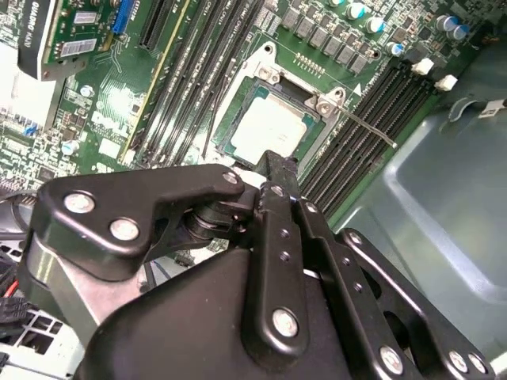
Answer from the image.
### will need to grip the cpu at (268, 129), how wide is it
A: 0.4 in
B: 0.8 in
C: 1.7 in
C: 1.7 in

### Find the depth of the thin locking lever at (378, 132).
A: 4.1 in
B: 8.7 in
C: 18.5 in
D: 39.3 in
B: 8.7 in

